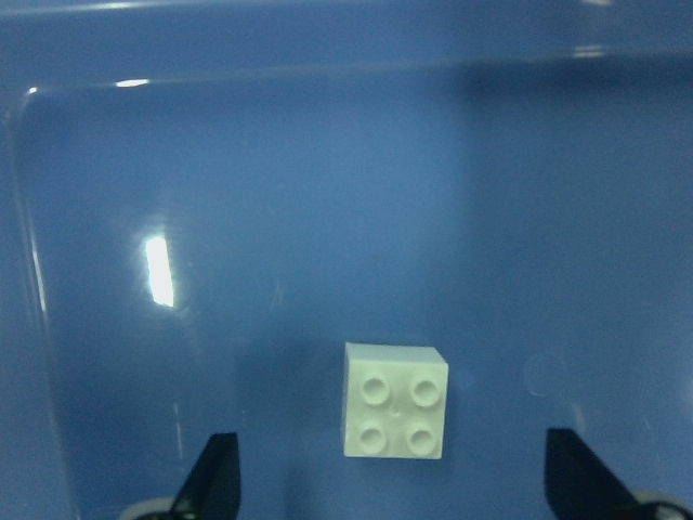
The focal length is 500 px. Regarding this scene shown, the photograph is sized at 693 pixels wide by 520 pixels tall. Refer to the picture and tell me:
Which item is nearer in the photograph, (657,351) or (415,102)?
(415,102)

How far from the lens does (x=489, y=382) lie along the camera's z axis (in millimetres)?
195

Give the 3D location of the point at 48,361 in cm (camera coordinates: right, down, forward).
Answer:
(-10.5, 3.5, 17.5)

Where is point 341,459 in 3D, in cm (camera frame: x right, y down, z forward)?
(-0.3, 7.7, 19.4)

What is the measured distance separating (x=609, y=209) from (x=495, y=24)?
0.263 ft

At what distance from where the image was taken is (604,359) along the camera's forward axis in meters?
0.199

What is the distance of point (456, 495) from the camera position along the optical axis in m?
0.200

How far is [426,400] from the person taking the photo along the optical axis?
0.559ft

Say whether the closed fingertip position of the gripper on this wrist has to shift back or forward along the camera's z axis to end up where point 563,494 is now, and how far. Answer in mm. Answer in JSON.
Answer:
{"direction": "back", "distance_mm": 28}

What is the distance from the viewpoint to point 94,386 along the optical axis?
18.0 centimetres

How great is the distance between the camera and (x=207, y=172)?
175mm

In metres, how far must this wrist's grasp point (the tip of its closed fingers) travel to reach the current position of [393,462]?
0.042

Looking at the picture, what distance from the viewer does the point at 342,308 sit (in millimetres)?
186

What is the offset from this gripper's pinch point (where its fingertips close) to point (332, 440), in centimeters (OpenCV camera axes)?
(-1.9, 1.1, 3.3)

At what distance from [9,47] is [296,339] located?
136 millimetres

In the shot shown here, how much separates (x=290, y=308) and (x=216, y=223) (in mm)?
40

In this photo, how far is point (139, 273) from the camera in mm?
177

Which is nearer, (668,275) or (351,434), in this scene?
(351,434)

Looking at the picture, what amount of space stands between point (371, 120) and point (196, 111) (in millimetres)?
60

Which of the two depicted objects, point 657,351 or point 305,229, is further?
point 657,351

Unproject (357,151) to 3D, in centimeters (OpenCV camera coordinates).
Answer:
(0.3, -3.9, 17.9)

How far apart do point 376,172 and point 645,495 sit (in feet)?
0.573

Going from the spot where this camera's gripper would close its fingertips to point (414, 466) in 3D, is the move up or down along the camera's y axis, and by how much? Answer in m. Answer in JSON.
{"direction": "down", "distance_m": 0.023}

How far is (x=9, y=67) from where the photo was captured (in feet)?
0.531
